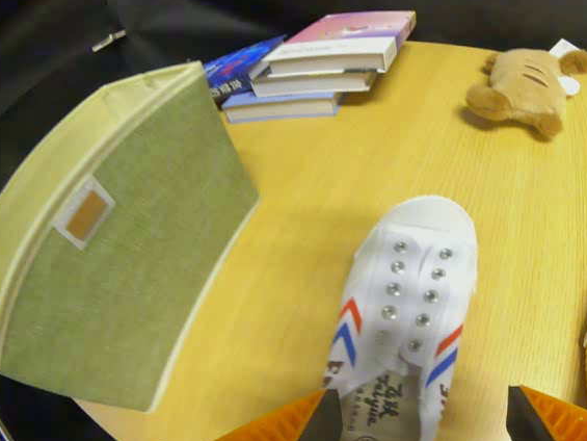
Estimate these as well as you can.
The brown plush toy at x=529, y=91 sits 29 centimeters from the camera.
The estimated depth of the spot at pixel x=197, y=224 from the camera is 28 centimeters.
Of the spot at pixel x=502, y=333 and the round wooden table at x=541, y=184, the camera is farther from the round wooden table at x=541, y=184.
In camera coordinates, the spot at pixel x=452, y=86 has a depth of 42 centimeters.
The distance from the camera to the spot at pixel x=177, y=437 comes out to 21 centimeters.
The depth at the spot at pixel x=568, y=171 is 27 centimeters.
